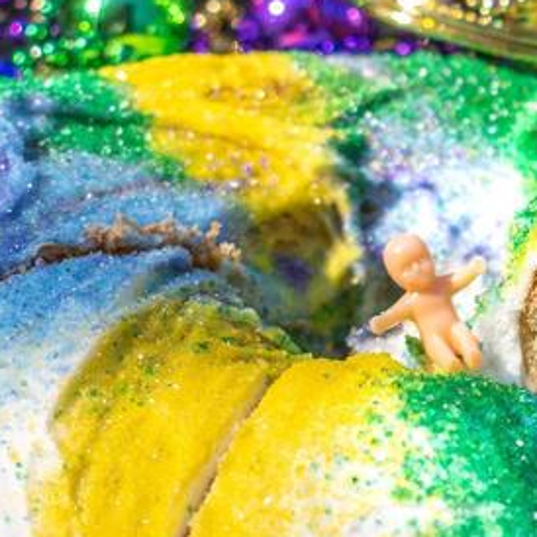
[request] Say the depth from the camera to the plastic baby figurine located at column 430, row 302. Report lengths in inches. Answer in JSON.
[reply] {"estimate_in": 26.9}
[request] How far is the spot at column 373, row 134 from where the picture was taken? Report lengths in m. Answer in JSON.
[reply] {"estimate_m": 0.734}
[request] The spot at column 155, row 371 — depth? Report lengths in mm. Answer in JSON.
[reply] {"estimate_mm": 645}
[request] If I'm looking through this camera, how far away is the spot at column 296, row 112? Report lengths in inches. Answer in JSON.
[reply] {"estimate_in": 28.9}
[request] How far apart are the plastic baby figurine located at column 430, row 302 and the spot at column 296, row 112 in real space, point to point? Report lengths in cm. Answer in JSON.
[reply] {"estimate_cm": 7.1}
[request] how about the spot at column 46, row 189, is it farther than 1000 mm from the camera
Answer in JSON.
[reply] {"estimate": false}
